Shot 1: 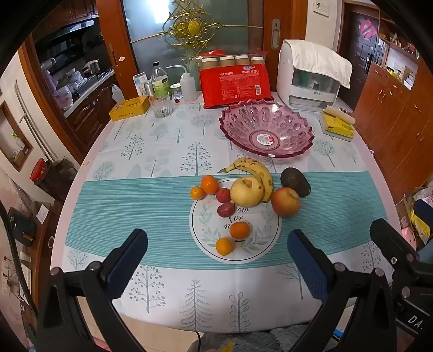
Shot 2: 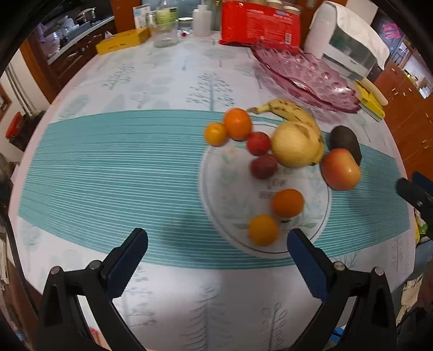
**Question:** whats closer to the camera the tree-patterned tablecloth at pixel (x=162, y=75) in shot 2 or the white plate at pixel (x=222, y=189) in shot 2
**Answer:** white plate

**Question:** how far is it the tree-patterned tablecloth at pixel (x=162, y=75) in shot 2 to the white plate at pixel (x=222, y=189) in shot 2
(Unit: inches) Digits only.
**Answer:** 11.0

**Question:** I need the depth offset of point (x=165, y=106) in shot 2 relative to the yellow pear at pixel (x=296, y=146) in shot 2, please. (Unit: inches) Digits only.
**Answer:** 2.9

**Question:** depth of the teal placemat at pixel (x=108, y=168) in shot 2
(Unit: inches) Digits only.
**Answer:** 8.0

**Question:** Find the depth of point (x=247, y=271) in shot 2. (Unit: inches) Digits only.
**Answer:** 6.7

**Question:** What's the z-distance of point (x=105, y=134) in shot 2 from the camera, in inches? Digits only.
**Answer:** 8.8

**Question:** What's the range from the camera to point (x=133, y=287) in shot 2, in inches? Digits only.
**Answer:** 5.9

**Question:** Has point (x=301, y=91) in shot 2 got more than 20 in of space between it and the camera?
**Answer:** No

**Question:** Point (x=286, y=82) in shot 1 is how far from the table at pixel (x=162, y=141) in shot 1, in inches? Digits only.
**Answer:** 20.3

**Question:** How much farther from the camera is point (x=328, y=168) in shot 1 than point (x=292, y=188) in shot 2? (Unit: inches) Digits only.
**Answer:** 7.9

